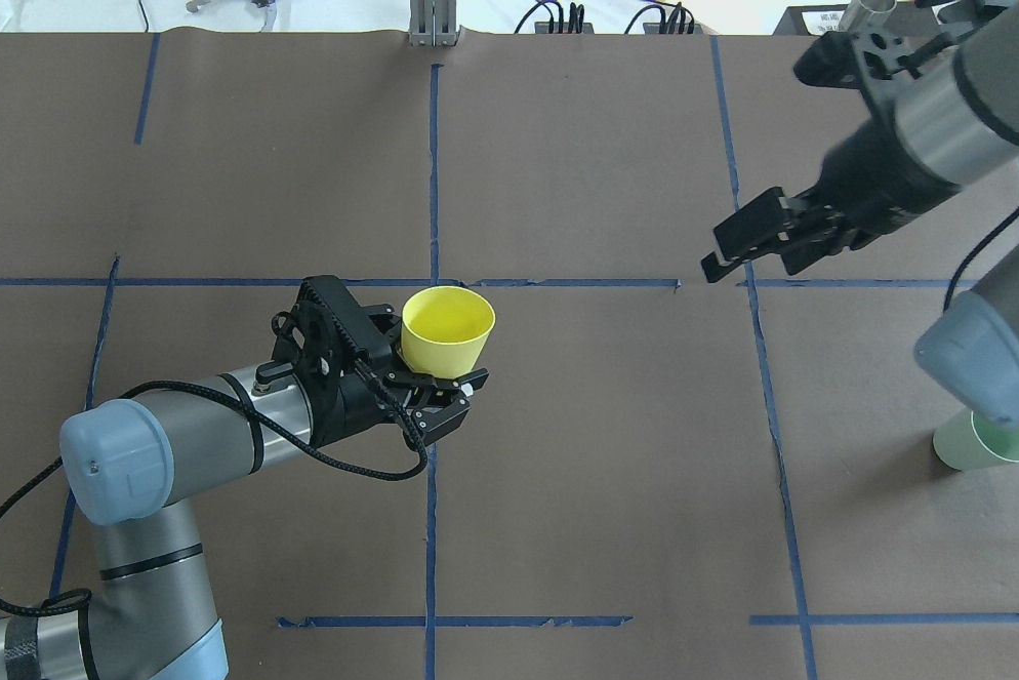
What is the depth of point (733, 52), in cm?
102.7
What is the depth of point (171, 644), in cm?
52.0
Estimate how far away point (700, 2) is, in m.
1.18
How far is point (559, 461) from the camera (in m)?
0.82
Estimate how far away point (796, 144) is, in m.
0.98
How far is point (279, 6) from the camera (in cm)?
119.5
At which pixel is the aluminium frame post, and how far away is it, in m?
(432, 23), 0.991 m
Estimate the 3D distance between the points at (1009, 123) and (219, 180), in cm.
82.9
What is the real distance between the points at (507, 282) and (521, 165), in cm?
17.9
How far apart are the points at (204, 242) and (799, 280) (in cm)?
75.2
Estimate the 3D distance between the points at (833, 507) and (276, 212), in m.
0.76
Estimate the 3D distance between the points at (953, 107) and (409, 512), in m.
0.59
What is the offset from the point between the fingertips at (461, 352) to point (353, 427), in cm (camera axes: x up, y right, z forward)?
-6.0, -8.5, -10.2
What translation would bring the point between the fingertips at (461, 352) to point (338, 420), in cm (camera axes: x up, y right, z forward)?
-5.3, -9.4, -11.9
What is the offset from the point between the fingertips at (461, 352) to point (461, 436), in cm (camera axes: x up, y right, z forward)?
-9.3, 0.3, 17.4
